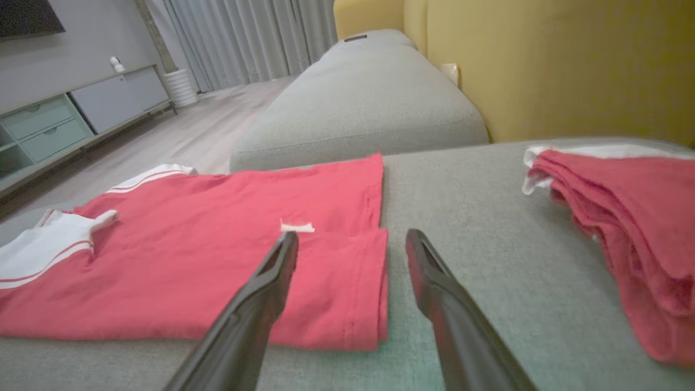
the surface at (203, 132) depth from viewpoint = 1.988 meters
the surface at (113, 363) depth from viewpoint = 0.157 meters
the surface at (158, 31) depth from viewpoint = 2.685 meters
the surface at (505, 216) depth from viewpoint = 0.202 meters
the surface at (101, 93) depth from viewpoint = 1.942 meters
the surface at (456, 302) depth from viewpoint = 0.073 meters
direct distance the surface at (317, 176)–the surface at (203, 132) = 2.067 meters
